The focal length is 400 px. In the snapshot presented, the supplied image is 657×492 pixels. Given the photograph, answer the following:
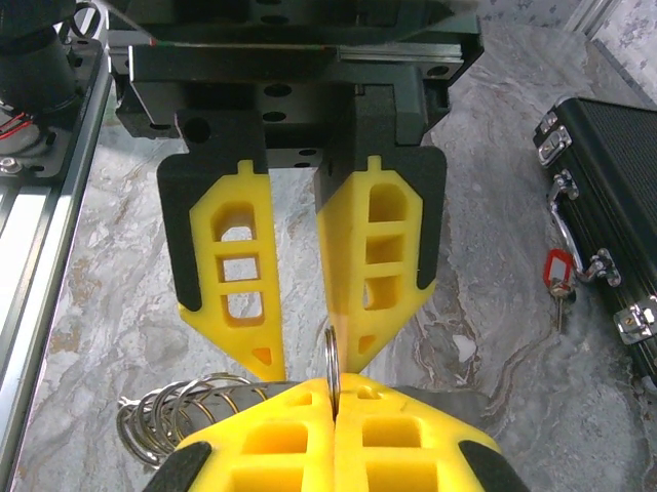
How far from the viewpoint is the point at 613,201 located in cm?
34.5

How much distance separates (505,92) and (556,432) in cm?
42.0

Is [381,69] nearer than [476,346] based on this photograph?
Yes

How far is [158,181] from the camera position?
93mm

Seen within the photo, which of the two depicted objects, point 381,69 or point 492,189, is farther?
point 492,189

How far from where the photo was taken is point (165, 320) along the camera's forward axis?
279mm

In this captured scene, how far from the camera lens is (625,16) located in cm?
64.7

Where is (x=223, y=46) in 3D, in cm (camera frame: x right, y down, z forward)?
(-2.5, -4.7, 9.4)

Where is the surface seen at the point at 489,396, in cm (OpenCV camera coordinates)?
(11.6, 11.0, 29.1)

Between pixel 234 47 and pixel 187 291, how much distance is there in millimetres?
60

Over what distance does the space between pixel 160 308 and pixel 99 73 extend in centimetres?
27.9

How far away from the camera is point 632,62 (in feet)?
2.074

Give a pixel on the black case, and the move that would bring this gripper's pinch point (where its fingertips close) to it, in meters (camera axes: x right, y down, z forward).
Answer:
(616, 174), offset (0.256, -0.100, 0.262)

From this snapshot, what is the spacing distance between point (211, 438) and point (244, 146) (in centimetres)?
6.5

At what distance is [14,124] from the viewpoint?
0.334 m

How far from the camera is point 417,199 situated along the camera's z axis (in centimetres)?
10.8

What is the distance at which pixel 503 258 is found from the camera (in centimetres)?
36.6

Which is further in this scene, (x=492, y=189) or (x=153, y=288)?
(x=492, y=189)
